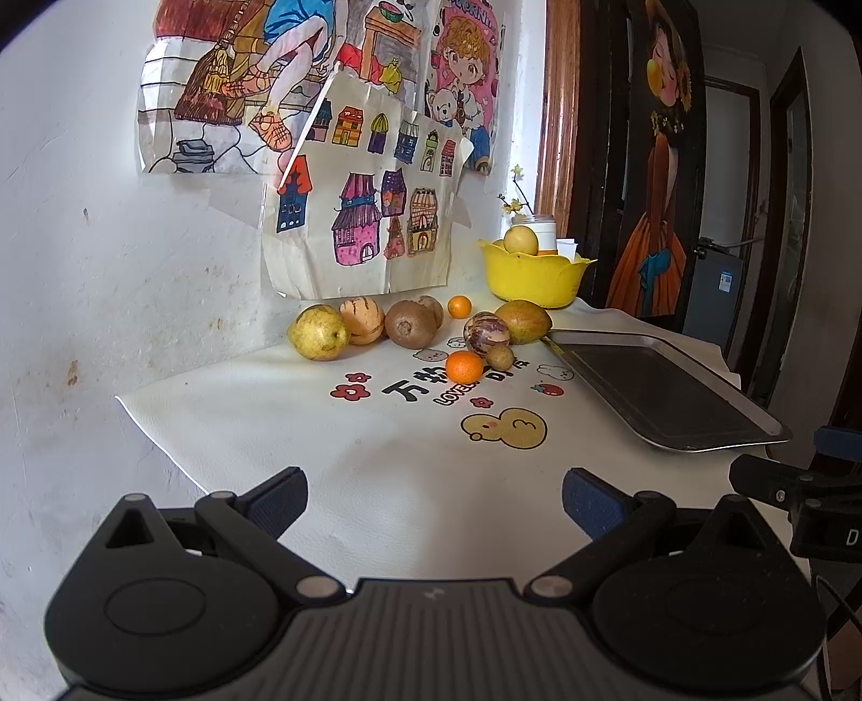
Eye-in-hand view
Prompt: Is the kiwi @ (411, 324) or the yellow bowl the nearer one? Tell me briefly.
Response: The kiwi.

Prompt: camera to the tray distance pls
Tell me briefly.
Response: Close to 35.7 centimeters.

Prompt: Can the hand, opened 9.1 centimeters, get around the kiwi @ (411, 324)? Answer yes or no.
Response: Yes.

